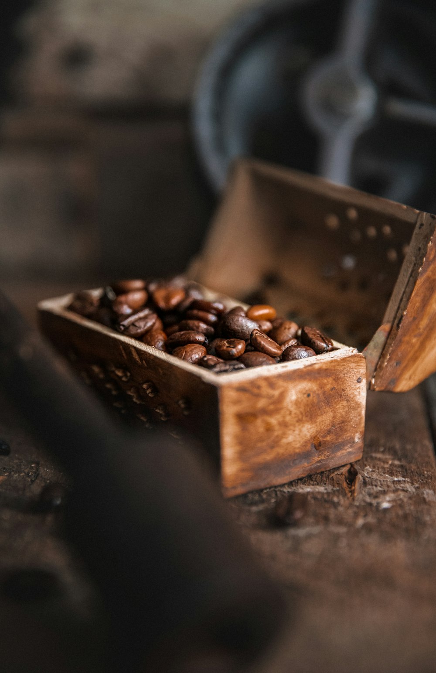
Q: How long does the dark roasted coffee bean @ column 185, row 339 measure from end to end?
A: 1.1cm
Q: Camera-to-box side panel @ column 137, row 379 range?
a: 26.2cm
b: 48.7cm
A: a
